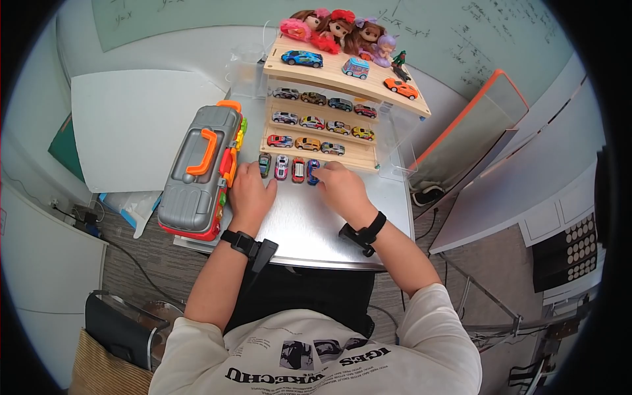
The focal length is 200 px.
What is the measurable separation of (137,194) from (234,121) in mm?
1191

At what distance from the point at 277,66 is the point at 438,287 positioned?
496 mm

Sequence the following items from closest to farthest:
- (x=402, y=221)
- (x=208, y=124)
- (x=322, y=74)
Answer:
1. (x=322, y=74)
2. (x=208, y=124)
3. (x=402, y=221)

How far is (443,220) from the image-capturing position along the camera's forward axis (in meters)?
1.475

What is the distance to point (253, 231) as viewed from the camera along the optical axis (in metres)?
0.368

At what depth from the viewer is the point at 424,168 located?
1164 millimetres

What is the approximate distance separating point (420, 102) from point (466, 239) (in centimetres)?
121.7

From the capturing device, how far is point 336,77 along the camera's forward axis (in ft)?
0.974

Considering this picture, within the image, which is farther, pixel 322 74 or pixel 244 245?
pixel 244 245

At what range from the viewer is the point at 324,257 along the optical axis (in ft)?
1.422

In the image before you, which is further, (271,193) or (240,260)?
(271,193)

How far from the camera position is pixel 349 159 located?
532 millimetres

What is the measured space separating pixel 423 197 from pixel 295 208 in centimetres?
138.1

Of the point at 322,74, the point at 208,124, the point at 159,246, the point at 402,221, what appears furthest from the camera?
the point at 159,246

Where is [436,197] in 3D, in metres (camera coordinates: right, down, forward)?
(1.137, 0.001, 1.451)

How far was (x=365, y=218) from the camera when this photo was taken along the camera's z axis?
358 mm

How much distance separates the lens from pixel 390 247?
1.138ft

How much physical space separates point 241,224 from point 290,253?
12.4 cm

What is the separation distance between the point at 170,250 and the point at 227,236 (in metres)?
0.915

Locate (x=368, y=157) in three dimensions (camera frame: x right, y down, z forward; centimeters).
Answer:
(18.7, -11.4, 54.9)

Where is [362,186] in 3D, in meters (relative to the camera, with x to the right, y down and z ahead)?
(0.117, -0.021, 0.386)

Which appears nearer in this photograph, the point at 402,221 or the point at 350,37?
the point at 350,37

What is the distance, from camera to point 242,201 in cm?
37.5
